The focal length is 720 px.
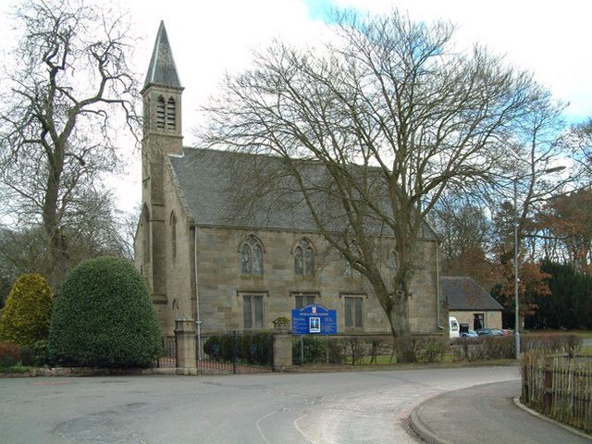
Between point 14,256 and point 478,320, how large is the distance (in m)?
38.2

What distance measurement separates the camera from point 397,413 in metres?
15.2

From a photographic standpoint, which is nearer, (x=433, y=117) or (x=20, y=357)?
(x=20, y=357)

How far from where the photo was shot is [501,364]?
104ft

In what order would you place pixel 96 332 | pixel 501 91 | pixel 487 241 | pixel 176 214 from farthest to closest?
pixel 487 241 > pixel 176 214 > pixel 501 91 > pixel 96 332

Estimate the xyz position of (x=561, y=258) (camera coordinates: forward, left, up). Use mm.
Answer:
(68000, -25085, -3459)

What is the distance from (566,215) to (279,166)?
29171mm

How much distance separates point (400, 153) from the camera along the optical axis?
96.4 ft

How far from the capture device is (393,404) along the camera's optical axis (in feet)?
55.4

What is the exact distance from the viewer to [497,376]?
2559cm

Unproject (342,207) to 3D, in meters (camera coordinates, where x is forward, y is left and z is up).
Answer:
(33.53, -2.18, 0.67)

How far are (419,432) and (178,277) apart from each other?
29596mm

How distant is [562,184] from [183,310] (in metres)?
21.5

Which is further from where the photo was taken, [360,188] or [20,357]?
[360,188]

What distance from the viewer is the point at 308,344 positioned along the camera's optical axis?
29.4m

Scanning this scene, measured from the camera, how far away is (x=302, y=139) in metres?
29.0

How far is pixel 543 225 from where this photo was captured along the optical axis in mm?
49062

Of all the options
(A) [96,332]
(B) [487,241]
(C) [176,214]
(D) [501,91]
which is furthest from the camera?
(B) [487,241]

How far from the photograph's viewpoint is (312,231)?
4281 cm

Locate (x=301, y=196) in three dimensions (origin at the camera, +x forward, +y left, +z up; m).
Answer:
(42.16, -0.30, 1.49)

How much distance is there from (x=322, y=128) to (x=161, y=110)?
1672cm

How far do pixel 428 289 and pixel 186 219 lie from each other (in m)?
17.2

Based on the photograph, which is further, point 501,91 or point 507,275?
point 507,275
